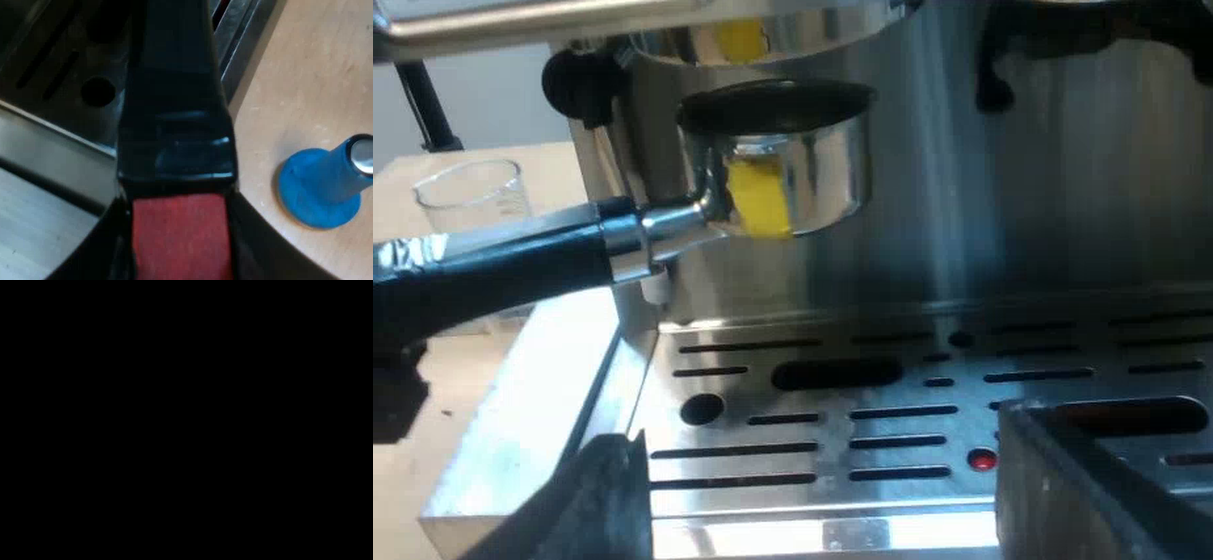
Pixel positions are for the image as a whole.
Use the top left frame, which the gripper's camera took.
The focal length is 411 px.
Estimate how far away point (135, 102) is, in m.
0.096
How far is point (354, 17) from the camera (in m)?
0.326
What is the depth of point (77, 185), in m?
0.210
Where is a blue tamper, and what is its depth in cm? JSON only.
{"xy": [325, 182], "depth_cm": 22.9}
